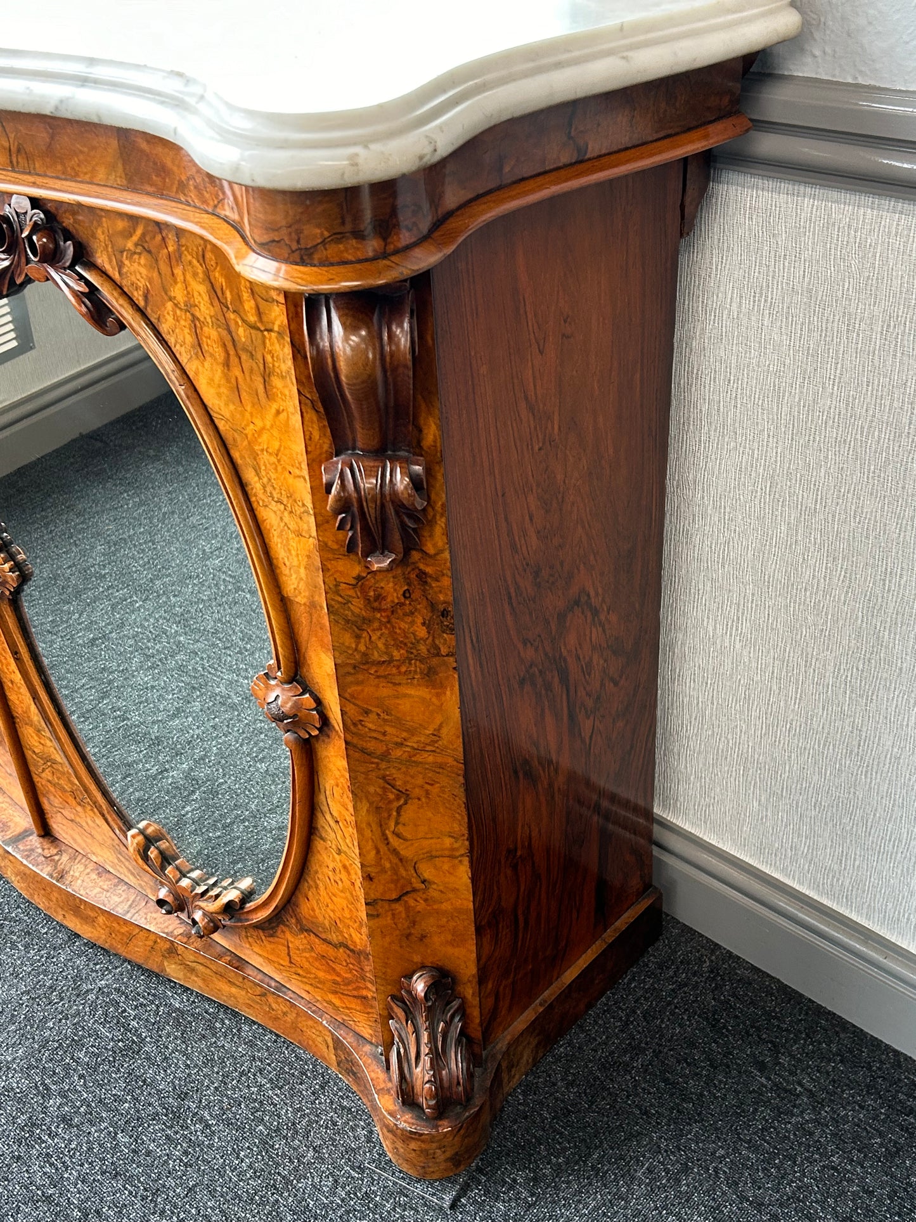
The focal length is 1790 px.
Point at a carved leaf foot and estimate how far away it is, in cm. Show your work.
Location: (429, 1044)
Opposite edges: (423, 968), (435, 1118)
Size in the image = √((435 - 423)² + (1118 - 968)²) = 150 px
Real size ≈ 13.0 cm
Depth = focal length × real size / size in the image = 1790 × 13.0 / 150 = 155.1 cm
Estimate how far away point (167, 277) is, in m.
1.333
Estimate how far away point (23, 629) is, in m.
1.712
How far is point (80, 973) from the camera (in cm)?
183.3
